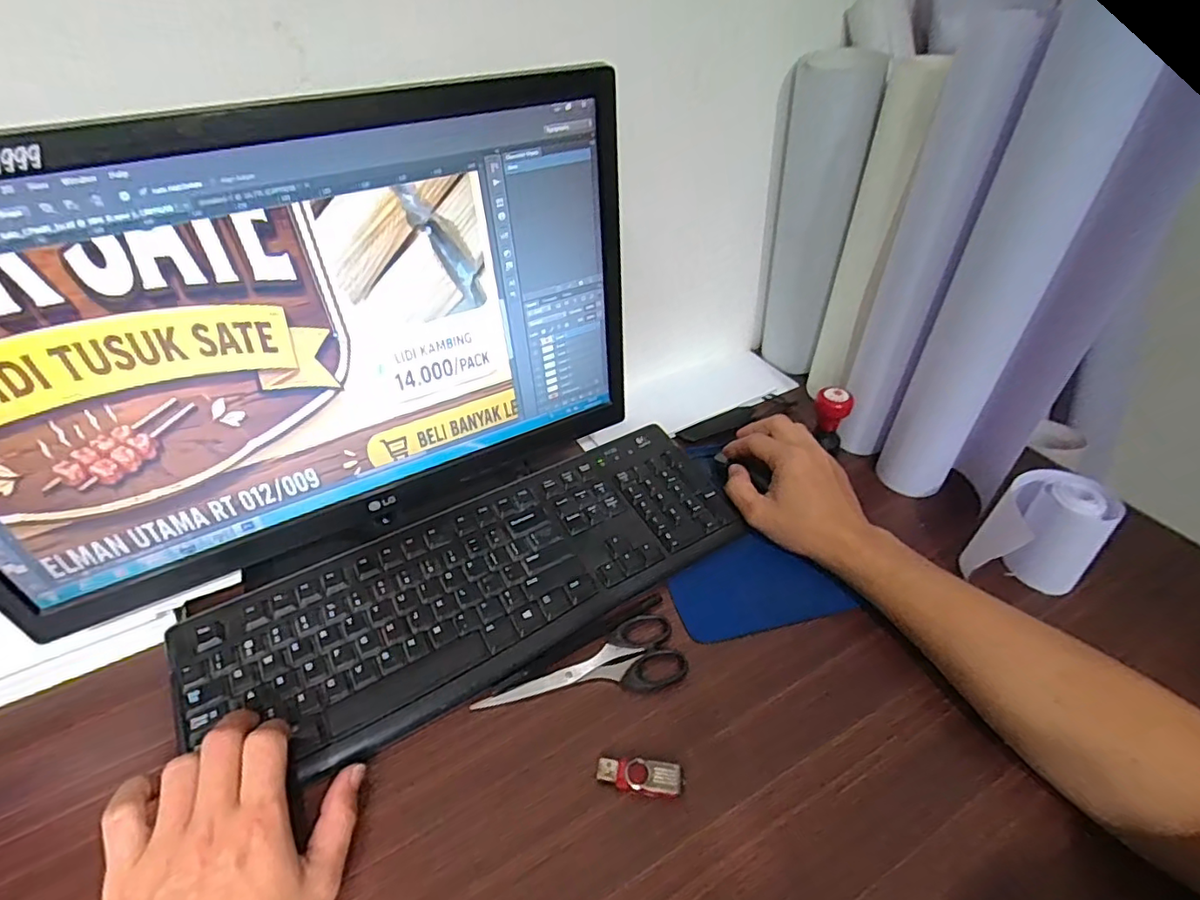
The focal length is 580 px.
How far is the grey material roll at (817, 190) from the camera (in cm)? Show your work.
Edge pixels: (843, 46), (765, 361)
Real span parallel to the image plane ≈ 34.1 cm
Span in the image = √((843 - 765)² + (361 - 46)²) = 325 px
Depth = focal length · real span / span in the image = 580 · 34.1 / 325 = 60.9 cm
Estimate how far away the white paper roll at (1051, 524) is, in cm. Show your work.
Edge pixels: (959, 570), (1124, 508)
Real span parallel to the image plane ≈ 14.1 cm
Span in the image = √((1124 - 959)² + (570 - 508)²) = 176 px
Depth = focal length · real span / span in the image = 580 · 14.1 / 176 = 46.5 cm
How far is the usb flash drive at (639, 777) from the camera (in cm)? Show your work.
Edge pixels: (596, 769), (683, 782)
Real span parallel to the image plane ≈ 5.6 cm
Span in the image = √((683 - 596)² + (782 - 769)²) = 88 px
Depth = focal length · real span / span in the image = 580 · 5.6 / 88 = 36.9 cm
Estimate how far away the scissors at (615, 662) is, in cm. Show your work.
Edge pixels: (472, 711), (669, 623)
Real span parallel to the image plane ≈ 15.6 cm
Span in the image = √((669 - 472)² + (711 - 623)²) = 216 px
Depth = focal length · real span / span in the image = 580 · 15.6 / 216 = 41.9 cm
